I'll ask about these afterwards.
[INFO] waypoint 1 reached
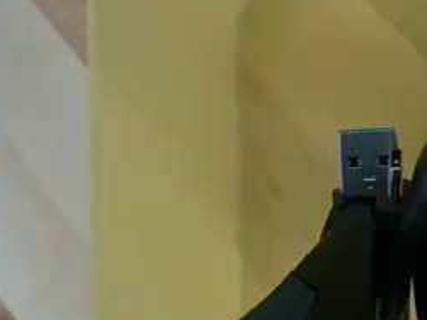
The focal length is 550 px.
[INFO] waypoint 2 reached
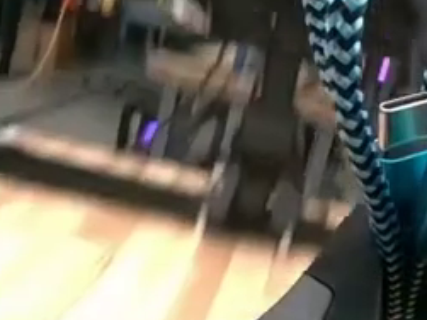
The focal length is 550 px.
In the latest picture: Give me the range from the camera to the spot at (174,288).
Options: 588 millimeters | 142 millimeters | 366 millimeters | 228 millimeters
588 millimeters
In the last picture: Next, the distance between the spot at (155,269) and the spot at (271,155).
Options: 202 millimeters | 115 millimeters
202 millimeters
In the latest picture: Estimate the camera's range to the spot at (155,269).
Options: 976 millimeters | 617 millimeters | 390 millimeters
617 millimeters
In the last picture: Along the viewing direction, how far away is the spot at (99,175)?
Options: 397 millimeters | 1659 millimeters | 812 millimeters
812 millimeters
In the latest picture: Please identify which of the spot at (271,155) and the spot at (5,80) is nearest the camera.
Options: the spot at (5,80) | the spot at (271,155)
the spot at (271,155)
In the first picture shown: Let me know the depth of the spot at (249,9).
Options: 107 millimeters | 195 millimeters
195 millimeters
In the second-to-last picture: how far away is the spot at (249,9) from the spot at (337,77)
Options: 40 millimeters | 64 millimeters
40 millimeters
